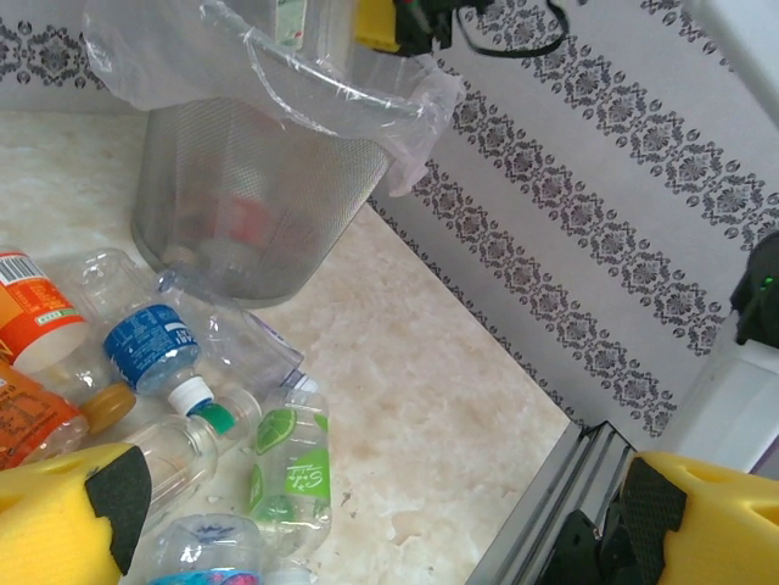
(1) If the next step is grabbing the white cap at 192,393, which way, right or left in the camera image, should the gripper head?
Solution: left
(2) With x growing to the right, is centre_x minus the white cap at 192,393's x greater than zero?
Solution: yes
